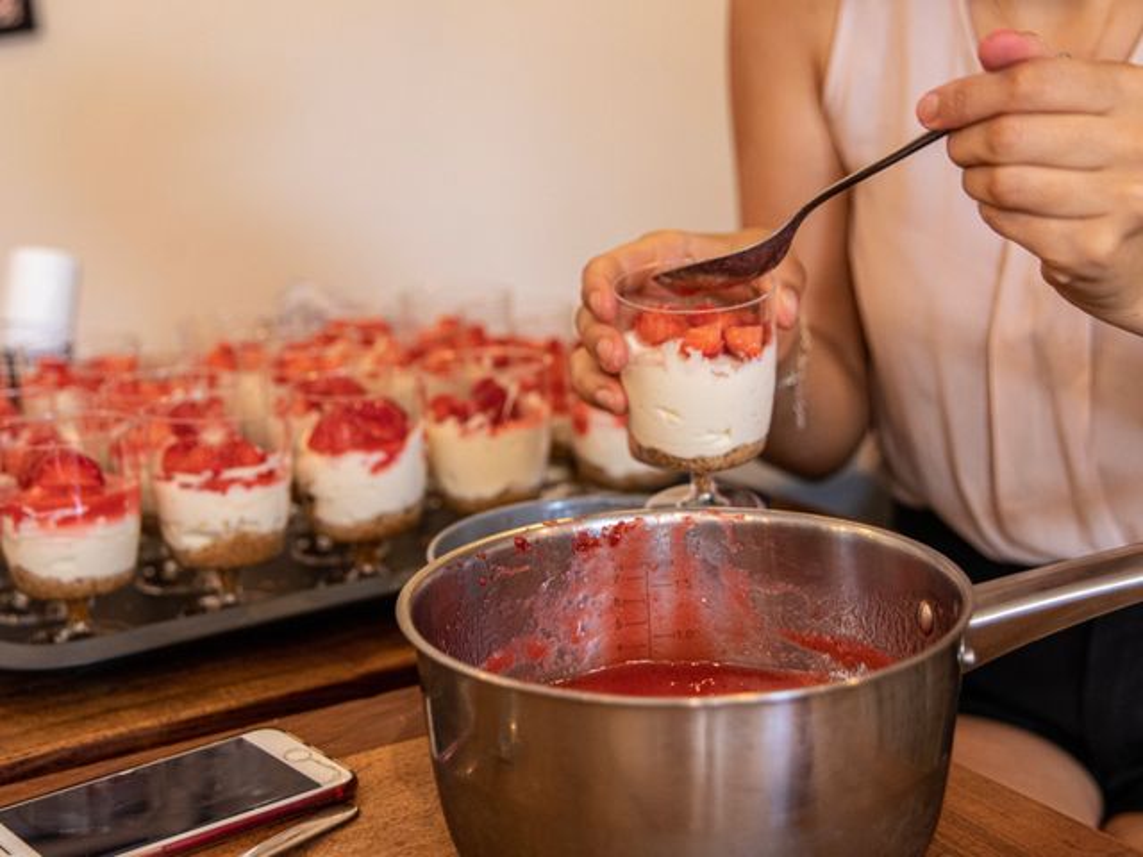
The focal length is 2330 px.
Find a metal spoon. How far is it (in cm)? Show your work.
Position in the image: (784, 234)
Endpoints: (659, 281), (945, 131)
Size in the image = sqrt((945 - 659)^2 + (281 - 131)^2) = 323 px
True size: about 13.4 cm
Depth = focal length * true size / size in the image = 2330 * 13.4 / 323 = 96.7 cm
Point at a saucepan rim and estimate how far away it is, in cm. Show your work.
Position in the image: (686, 700)
Endpoints: (397, 620), (970, 604)
Size in the image = sqrt((970 - 397)^2 + (620 - 604)^2) = 573 px
True size: about 18.5 cm
Depth = focal length * true size / size in the image = 2330 * 18.5 / 573 = 75.2 cm
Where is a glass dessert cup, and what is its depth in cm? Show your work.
Position in the image: (697, 377)
Endpoints: (675, 263), (706, 506)
Size in the image = sqrt((706 - 675)^2 + (506 - 263)^2) = 245 px
True size: about 10.4 cm
Depth = focal length * true size / size in the image = 2330 * 10.4 / 245 = 98.9 cm
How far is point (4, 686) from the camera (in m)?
1.013
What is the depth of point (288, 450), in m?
1.109
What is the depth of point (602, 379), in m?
1.015
